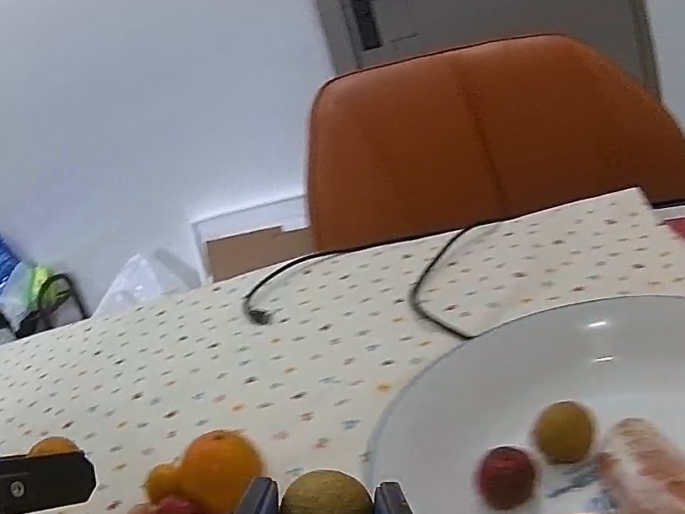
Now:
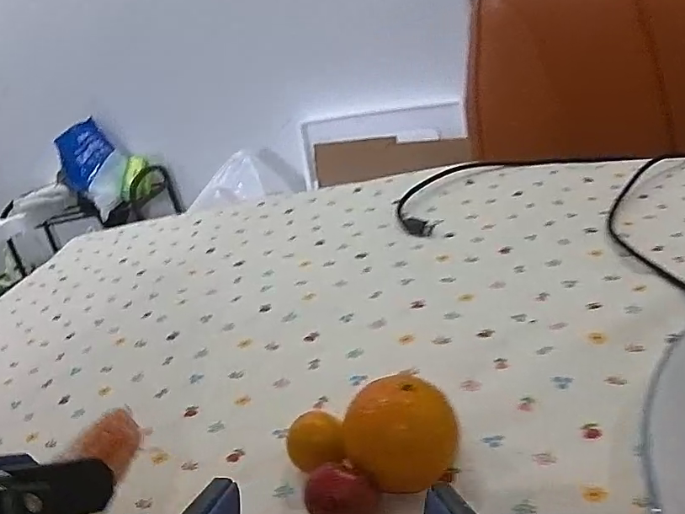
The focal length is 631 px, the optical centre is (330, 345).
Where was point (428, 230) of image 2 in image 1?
[267, 318]
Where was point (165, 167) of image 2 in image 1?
[69, 275]
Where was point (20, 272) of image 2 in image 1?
out of view
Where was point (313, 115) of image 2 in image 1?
[201, 214]
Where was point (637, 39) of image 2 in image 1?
[463, 118]
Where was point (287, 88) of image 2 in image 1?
[176, 190]
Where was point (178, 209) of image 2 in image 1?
[84, 314]
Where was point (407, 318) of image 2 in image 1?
[242, 391]
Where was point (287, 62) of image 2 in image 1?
[174, 165]
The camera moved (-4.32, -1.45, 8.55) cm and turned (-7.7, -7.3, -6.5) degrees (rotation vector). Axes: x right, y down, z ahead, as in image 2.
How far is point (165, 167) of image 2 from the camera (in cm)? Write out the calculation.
Match in image 1: (69, 275)
Lens distortion: too large to triangulate
Estimated depth ≈ 190.2 cm
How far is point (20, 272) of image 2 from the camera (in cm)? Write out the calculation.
Match in image 1: out of view, so can't triangulate
Estimated depth ≈ 205.1 cm
